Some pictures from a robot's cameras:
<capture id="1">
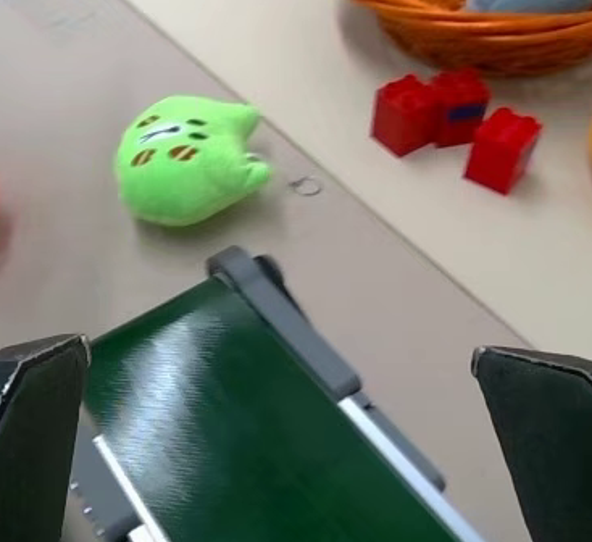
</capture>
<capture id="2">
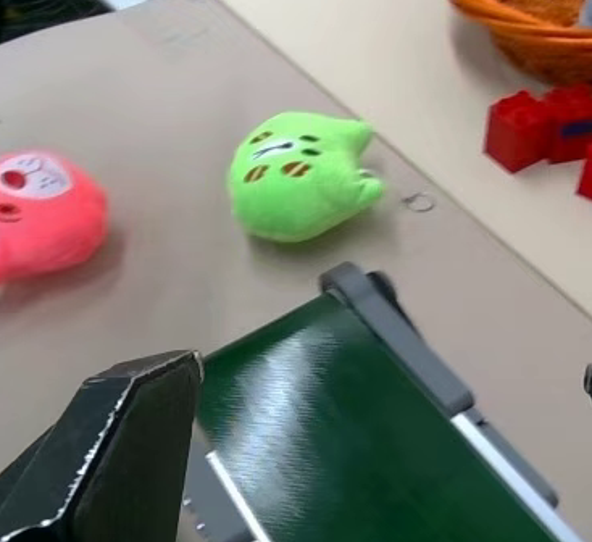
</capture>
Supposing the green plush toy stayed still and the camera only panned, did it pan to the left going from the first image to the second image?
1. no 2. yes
2
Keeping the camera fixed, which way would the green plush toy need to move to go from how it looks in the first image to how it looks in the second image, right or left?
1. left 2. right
2
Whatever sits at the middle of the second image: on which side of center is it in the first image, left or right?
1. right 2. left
2
